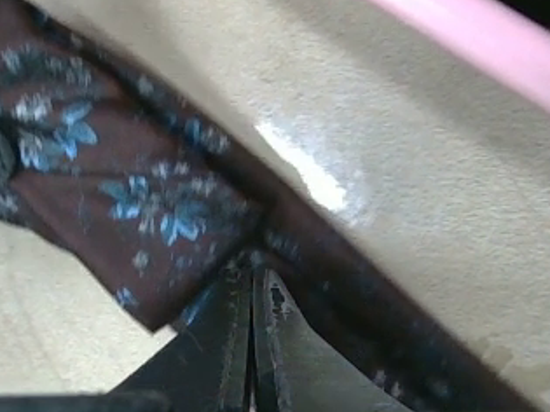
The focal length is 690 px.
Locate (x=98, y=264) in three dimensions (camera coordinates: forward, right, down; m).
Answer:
(0.142, -0.037, 0.012)

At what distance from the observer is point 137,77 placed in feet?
0.538

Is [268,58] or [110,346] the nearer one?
[268,58]

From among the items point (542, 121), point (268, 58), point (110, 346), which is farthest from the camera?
point (110, 346)

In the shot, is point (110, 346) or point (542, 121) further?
point (110, 346)

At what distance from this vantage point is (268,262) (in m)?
0.151

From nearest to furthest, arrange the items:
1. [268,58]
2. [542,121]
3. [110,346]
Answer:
[542,121] < [268,58] < [110,346]

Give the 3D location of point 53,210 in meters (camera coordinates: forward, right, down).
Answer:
(0.143, -0.047, 0.001)

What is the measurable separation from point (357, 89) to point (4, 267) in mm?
113

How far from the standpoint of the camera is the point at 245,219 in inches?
5.53

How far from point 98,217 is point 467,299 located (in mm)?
78

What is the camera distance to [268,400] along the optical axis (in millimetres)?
80

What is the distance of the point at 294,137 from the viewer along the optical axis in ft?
0.506

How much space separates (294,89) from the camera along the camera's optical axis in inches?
6.01

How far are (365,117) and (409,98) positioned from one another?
0.010 metres

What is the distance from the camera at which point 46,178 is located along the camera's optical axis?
0.142 meters

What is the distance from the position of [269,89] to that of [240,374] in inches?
3.19

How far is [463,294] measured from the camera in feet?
0.472

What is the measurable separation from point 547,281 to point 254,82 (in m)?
0.075

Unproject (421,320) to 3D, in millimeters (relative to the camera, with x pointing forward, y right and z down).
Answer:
(147, 31, 24)

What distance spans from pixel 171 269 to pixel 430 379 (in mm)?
59

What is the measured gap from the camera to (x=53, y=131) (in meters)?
0.139
